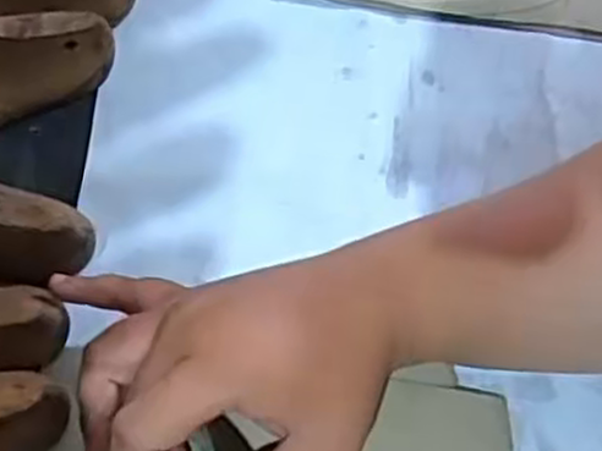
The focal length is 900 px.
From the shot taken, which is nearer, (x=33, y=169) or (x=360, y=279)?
(x=360, y=279)

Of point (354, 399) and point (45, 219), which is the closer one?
point (354, 399)

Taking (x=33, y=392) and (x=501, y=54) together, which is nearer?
(x=33, y=392)

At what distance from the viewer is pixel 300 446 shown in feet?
1.179

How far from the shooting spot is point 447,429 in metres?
0.442

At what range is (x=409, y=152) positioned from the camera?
0.479 meters

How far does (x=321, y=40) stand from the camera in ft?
1.626

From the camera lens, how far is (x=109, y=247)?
1.492ft

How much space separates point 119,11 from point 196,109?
0.068 m

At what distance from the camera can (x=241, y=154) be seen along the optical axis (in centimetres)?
46.7

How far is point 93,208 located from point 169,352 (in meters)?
0.129

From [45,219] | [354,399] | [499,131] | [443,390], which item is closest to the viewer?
[354,399]

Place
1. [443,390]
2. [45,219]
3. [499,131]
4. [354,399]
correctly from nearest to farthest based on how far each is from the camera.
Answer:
[354,399]
[45,219]
[443,390]
[499,131]

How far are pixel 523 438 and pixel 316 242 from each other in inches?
5.22

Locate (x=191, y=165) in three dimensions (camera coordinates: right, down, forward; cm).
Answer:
(-5.7, -3.1, 46.6)

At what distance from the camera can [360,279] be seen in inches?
15.15

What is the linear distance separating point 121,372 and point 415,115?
212 millimetres

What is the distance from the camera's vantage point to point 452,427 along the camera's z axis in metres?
0.442

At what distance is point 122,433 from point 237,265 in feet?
0.444

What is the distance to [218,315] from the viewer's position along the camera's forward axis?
355mm

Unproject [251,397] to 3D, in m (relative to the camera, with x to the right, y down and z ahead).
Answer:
(-0.019, 0.065, 0.350)

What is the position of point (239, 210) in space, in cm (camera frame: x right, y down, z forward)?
(-3.2, -0.8, 46.0)

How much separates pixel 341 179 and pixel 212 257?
7.8 centimetres
